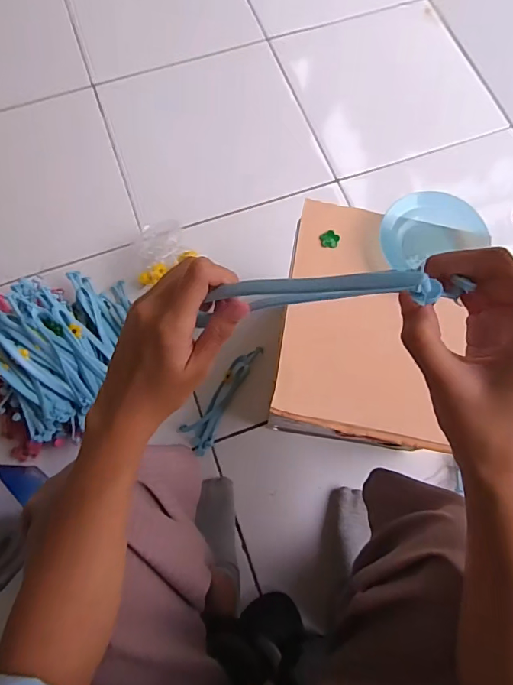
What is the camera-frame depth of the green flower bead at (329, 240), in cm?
55.5
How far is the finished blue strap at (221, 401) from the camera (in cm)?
73.6
